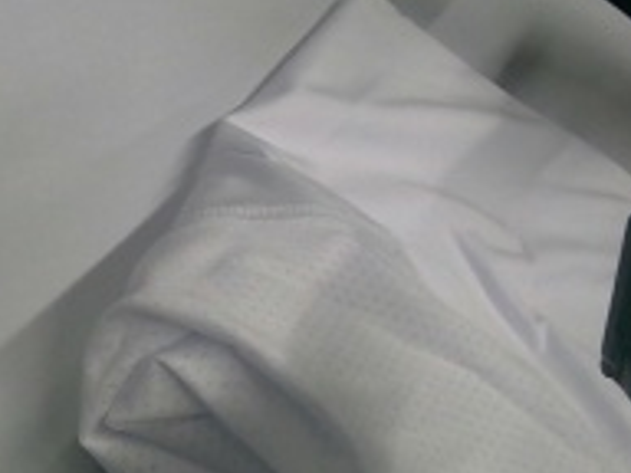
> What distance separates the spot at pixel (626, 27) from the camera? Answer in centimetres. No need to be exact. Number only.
42
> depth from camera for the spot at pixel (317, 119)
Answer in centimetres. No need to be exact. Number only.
22
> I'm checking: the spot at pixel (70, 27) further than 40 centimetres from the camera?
no
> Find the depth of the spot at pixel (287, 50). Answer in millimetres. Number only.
240
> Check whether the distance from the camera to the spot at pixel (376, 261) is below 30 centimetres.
yes
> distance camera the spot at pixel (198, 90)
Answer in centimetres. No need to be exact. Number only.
21
